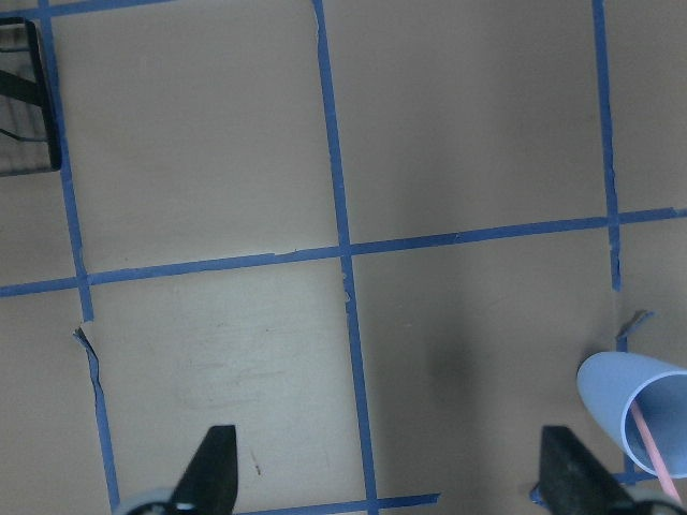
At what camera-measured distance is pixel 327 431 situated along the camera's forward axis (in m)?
0.46

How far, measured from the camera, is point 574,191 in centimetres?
44.4

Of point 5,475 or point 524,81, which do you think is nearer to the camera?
point 524,81

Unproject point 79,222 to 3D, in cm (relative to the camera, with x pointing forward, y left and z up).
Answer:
(45.1, 24.1, 3.3)

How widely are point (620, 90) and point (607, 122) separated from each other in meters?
0.03

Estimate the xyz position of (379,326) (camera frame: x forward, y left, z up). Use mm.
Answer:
(454, -30, -61)

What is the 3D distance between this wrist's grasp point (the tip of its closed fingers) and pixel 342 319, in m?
0.29

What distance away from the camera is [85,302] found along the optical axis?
1.497 ft

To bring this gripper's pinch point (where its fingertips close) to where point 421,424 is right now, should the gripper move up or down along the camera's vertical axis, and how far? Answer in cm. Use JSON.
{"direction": "down", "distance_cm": 9.5}

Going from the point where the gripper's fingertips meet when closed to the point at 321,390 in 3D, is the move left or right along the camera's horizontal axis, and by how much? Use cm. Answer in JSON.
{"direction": "left", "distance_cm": 3.5}

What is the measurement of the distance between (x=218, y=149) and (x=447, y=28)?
0.747 ft

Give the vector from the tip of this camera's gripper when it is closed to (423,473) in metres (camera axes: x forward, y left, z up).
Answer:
(0.303, -0.059, -0.142)

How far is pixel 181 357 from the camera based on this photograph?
0.46m

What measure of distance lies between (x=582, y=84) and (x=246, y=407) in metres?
0.42

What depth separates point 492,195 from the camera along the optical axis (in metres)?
0.45

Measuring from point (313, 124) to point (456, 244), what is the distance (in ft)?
0.55

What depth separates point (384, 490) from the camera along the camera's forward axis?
465 millimetres

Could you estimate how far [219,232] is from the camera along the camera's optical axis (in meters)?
0.45

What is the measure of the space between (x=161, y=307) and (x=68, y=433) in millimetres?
151

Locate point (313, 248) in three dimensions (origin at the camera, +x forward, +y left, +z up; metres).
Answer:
(0.450, 0.029, 0.010)

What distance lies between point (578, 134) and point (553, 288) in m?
0.14

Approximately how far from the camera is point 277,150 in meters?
0.44

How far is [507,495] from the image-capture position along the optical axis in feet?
1.52

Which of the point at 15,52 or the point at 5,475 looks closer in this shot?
the point at 15,52
